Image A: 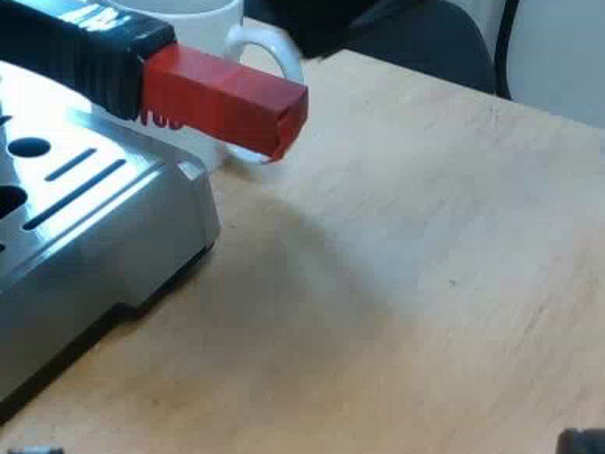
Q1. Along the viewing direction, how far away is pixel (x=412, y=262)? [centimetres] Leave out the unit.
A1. 48.3

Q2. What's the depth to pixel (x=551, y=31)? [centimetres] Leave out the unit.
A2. 126.4

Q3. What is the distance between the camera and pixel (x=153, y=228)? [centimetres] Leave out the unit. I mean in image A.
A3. 40.6

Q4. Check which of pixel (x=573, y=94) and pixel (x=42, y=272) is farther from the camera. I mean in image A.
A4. pixel (x=573, y=94)

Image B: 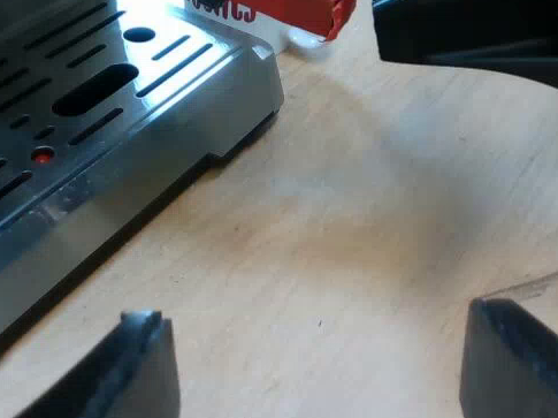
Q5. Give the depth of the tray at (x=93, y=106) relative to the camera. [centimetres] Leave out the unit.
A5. 35.6

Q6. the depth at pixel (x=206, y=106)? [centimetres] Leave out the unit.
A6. 37.7

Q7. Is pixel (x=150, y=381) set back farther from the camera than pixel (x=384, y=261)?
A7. nope

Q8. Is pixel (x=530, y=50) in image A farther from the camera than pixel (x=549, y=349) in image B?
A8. yep

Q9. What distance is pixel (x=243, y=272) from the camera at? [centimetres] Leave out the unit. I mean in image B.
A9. 35.7

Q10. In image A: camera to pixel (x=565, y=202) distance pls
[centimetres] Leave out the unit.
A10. 54.6

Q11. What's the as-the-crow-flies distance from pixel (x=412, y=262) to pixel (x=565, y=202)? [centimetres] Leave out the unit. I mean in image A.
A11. 11.8

